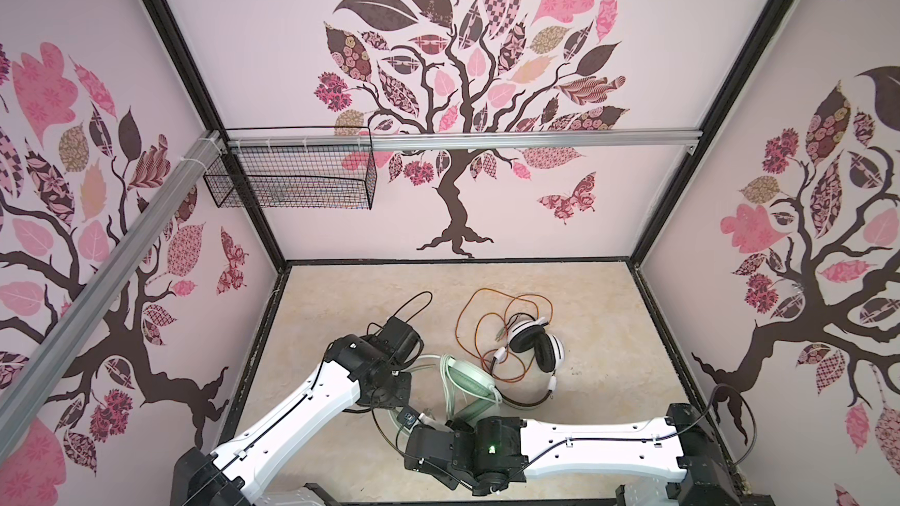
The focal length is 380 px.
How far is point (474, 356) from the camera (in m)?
1.011
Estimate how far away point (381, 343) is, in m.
0.606
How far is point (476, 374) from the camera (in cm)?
73.0
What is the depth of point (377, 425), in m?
0.498
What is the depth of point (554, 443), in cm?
46.0
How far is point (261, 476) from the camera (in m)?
0.422
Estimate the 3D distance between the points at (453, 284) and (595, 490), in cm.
65.8
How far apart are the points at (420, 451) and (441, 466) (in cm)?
4.6
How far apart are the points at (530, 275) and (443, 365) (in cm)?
56.1
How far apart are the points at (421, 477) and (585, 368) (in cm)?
50.1
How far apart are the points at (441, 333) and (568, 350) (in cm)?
34.9
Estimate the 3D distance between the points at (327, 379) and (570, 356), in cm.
71.6
